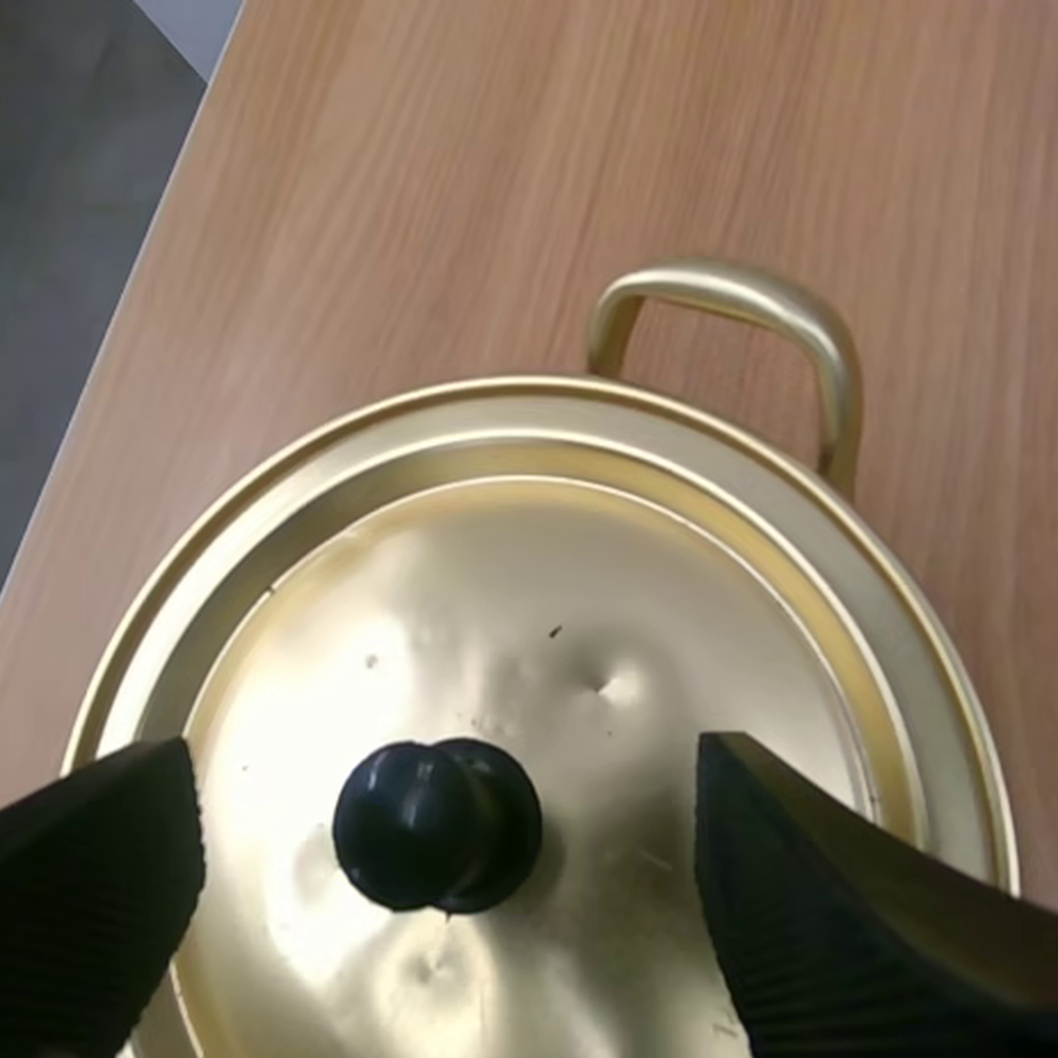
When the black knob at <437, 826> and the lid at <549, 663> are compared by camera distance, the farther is the lid.
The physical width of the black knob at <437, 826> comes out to 0.02 m.
